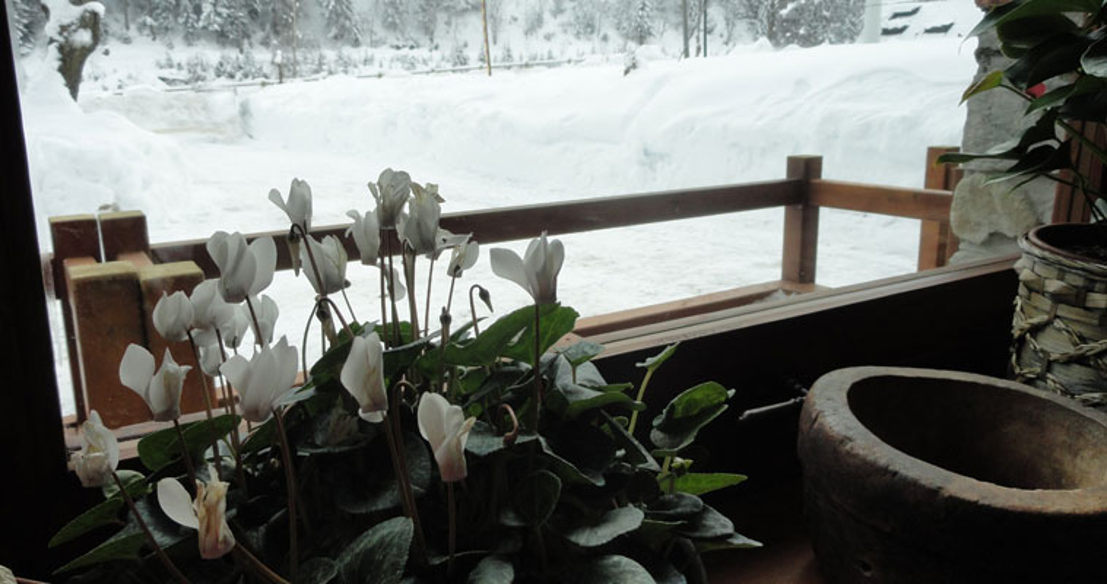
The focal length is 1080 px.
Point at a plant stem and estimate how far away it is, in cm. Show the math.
Pixel: (289, 492)
Edge pixels: (278, 406), (295, 578)
Size in pixels = √((295 − 278)² + (578 − 406)²) = 173 px
Actual size ≈ 13.0 cm
Distance = focal length × actual size / size in pixels = 1080 × 13.0 / 173 = 81.2 cm
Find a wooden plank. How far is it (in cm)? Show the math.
Pixel: (545, 219)
Edge pixels: (155, 259), (799, 193)
Size in pixels = √((799 − 155)² + (259 − 193)²) = 647 px
Actual size ≈ 106.1 cm
Distance = focal length × actual size / size in pixels = 1080 × 106.1 / 647 = 177.1 cm
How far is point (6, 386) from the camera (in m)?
1.019
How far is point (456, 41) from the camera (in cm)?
142.9
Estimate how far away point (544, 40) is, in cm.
148.5
